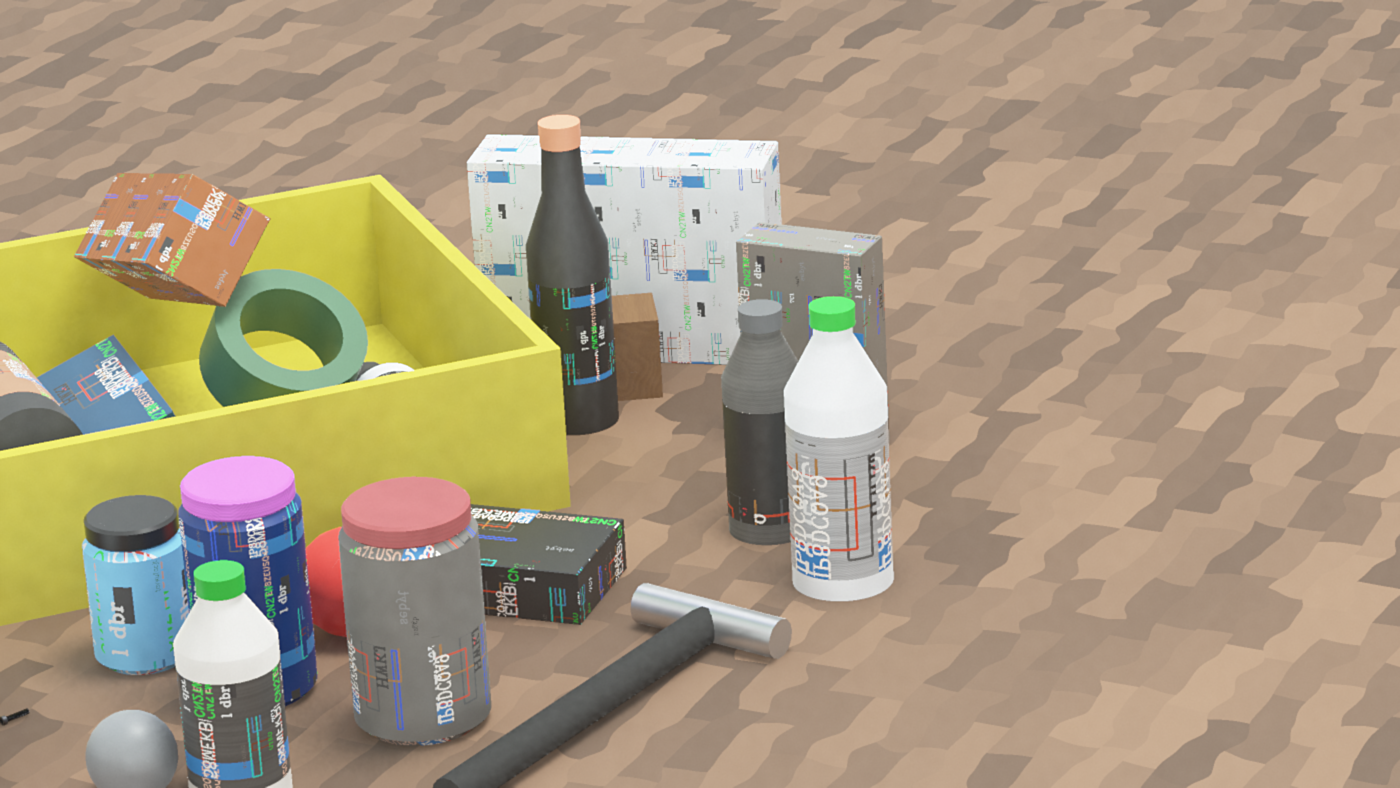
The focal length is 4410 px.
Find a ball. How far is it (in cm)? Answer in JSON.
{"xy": [131, 751], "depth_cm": 268.3}
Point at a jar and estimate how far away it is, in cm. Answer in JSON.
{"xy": [414, 611], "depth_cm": 272.4}
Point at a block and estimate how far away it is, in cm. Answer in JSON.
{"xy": [637, 347], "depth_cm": 324.8}
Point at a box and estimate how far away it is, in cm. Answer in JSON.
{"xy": [172, 237], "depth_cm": 309.6}
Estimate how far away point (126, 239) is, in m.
3.166
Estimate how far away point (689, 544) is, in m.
3.023
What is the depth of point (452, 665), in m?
2.746
